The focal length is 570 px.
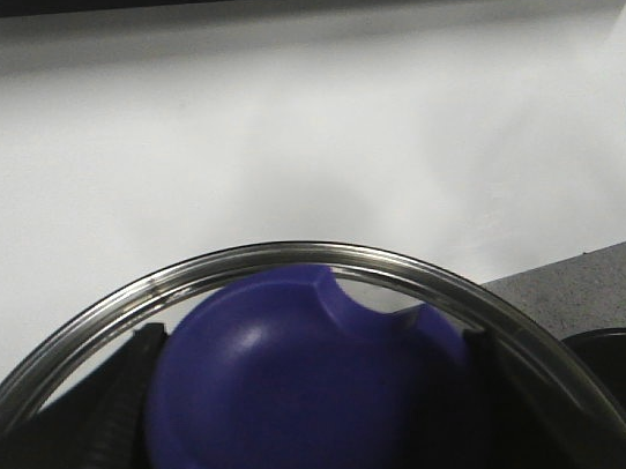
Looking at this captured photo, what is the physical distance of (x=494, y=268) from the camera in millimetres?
562

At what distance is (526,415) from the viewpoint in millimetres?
93

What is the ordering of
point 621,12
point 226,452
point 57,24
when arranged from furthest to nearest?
point 621,12 > point 57,24 > point 226,452

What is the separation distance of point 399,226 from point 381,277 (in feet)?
0.983

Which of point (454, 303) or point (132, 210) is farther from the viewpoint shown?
point (132, 210)

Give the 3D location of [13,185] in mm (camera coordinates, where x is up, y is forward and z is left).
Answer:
(29, 333, 173)

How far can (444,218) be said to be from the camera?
0.493m

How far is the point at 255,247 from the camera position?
0.181 metres

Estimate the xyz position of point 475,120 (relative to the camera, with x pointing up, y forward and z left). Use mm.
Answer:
(90, 446, -128)

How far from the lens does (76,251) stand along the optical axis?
1.224 feet

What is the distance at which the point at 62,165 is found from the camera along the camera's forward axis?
0.337 meters

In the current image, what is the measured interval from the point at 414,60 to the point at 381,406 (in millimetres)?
330

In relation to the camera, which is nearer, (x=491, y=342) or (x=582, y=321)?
(x=491, y=342)

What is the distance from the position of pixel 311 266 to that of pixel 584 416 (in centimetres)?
6.1

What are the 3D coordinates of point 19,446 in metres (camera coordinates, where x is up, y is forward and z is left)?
(-0.025, 0.071, 0.035)

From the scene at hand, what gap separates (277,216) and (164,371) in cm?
31.9

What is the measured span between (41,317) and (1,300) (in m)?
0.028

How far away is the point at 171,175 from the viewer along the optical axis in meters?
0.368

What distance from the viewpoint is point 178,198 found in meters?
0.379

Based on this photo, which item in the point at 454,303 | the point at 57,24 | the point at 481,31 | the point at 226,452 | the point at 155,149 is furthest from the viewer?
the point at 481,31

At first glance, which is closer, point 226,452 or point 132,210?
point 226,452

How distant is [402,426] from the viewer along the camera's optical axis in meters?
0.106
